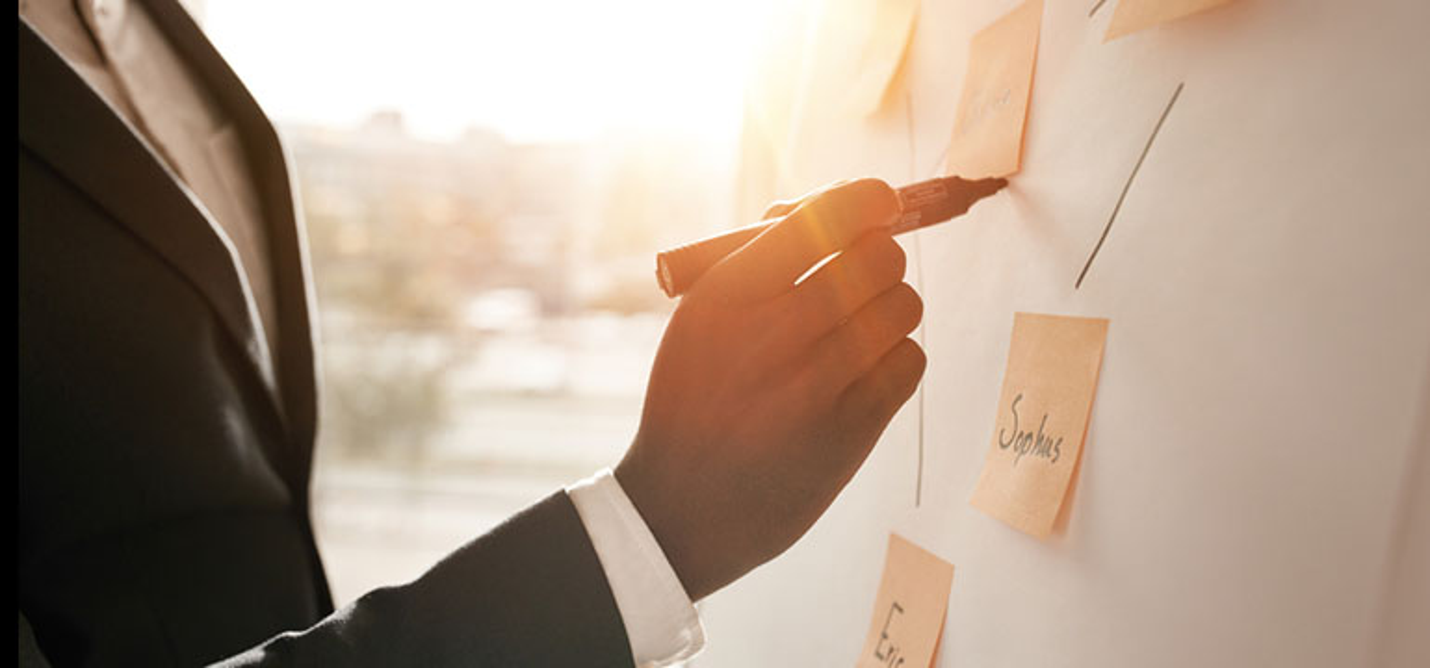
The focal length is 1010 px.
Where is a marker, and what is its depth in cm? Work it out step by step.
Location: (912, 218)
Opposite edges: (656, 269), (1005, 184)
Size in the image = sqrt((1005 - 656)^2 + (269 - 184)^2) = 359 px
Physical size ≈ 12.8 cm
Depth = focal length * physical size / size in the image = 1010 * 12.8 / 359 = 36.0 cm
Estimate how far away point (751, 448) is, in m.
0.352
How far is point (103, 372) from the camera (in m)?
0.487
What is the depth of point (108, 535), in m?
0.491
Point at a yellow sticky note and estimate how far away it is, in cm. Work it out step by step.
Location: (1040, 418)
Opposite edges: (1014, 527), (1066, 318)
Size in the image = sqrt((1066 - 1014)^2 + (527 - 318)^2) = 215 px
Physical size ≈ 7.4 cm
Depth = focal length * physical size / size in the image = 1010 * 7.4 / 215 = 34.8 cm
